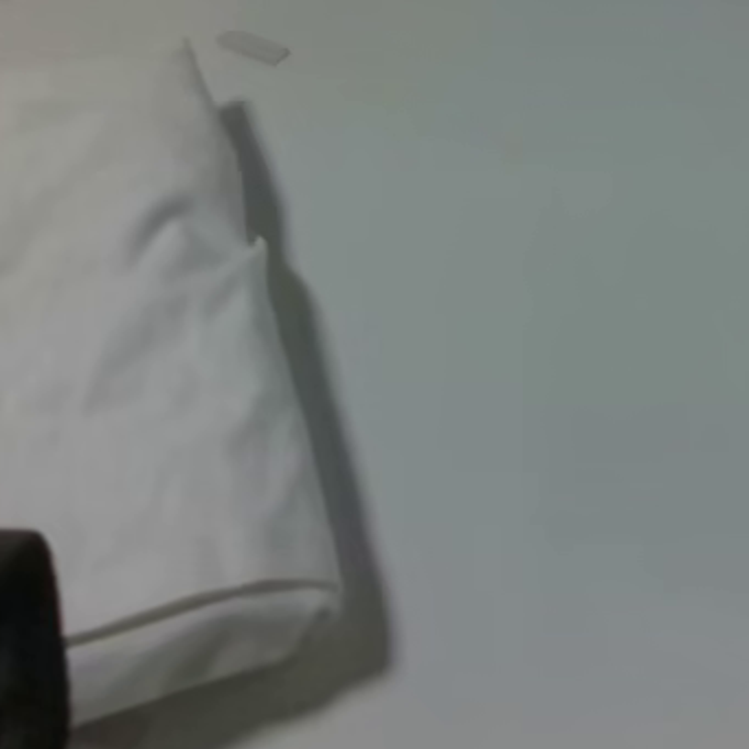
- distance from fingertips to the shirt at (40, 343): 33 centimeters.
